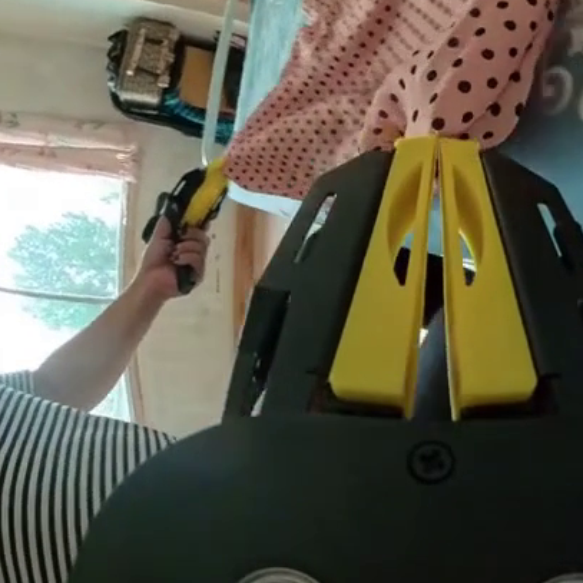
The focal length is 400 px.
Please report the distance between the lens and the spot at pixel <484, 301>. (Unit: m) about 0.070 metres
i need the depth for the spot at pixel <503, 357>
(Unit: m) about 0.064 metres
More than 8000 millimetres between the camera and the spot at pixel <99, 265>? no
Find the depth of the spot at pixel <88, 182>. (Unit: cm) about 305.1 centimetres
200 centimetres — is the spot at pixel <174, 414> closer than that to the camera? no
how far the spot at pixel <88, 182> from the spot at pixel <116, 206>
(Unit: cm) about 29.8 centimetres
